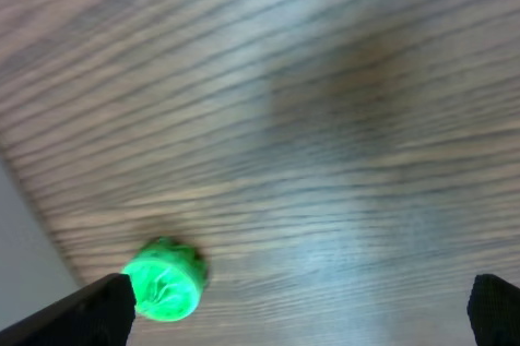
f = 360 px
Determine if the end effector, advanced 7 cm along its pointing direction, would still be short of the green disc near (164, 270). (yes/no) yes
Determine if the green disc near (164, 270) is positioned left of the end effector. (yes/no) yes
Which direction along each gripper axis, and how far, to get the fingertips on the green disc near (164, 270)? left by 8.2 cm; down by 7.8 cm; forward by 9.8 cm
